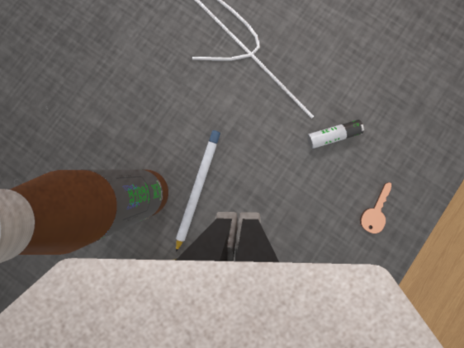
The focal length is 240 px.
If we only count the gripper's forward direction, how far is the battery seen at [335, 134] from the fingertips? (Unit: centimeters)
10.4 centimeters more.
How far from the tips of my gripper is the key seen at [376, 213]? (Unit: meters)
That's about 0.159 meters.
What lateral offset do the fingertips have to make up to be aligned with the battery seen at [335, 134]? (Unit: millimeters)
I'd say 83 millimeters to the right.
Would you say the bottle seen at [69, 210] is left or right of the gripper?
left
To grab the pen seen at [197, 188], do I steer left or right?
Pretty sure it's left.
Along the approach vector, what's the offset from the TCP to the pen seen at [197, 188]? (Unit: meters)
Something like 0.093 meters.
